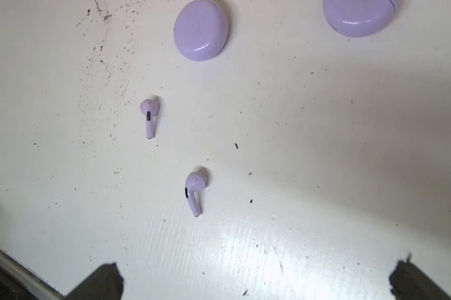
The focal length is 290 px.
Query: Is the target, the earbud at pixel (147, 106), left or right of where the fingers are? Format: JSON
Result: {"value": "left"}
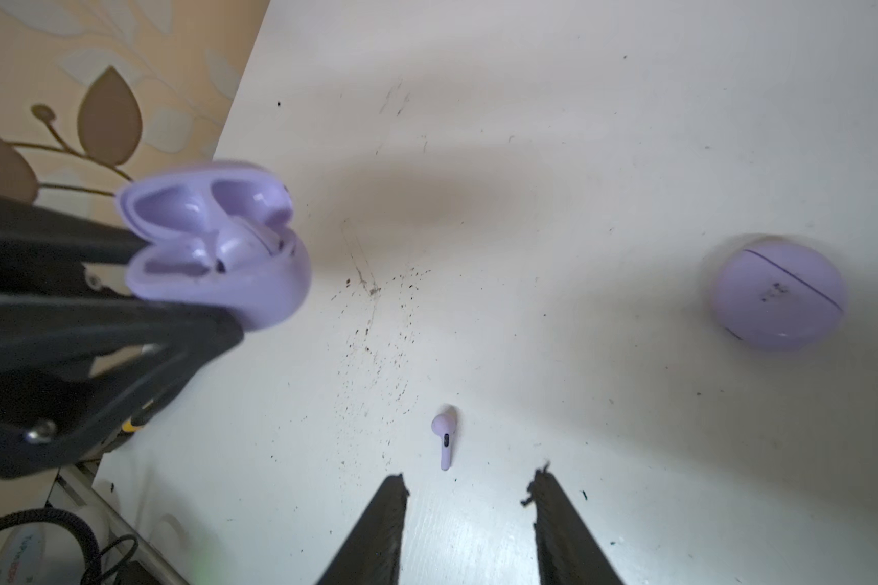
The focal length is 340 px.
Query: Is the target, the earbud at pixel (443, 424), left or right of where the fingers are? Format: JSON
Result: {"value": "left"}
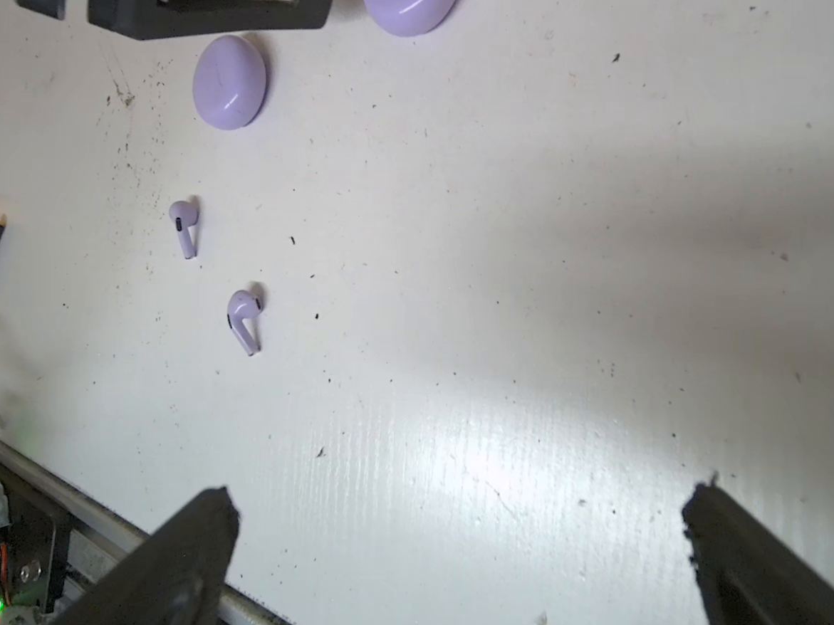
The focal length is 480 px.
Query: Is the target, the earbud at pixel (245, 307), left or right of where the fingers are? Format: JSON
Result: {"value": "left"}
